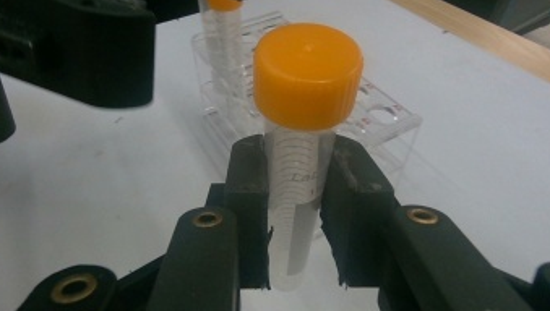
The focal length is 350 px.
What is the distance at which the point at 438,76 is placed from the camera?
348 millimetres

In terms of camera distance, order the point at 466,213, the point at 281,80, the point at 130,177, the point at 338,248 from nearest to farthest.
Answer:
the point at 281,80 < the point at 338,248 < the point at 466,213 < the point at 130,177

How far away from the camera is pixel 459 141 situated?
28.7cm

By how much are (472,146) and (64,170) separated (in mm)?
321

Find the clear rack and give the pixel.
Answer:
(388, 115)

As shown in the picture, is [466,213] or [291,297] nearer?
[291,297]

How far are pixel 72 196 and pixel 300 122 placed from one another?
243mm

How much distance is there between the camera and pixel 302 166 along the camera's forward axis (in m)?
0.075

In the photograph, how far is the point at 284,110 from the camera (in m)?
0.061

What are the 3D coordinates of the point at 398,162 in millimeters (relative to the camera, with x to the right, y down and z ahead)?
(93, 6, 269)

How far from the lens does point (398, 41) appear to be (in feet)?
1.292

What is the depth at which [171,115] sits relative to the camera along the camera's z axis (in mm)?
310

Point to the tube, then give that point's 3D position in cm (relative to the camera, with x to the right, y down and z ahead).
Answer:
(302, 136), at (0.5, -0.4, 6.8)

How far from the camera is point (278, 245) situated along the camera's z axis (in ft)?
0.343

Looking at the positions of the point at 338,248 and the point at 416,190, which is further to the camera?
the point at 416,190

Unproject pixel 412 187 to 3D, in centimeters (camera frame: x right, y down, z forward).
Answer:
(10.0, 2.3, 25.5)

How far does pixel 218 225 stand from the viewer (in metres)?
0.071

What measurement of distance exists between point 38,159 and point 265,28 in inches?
8.16

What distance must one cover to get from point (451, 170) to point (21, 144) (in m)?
0.343
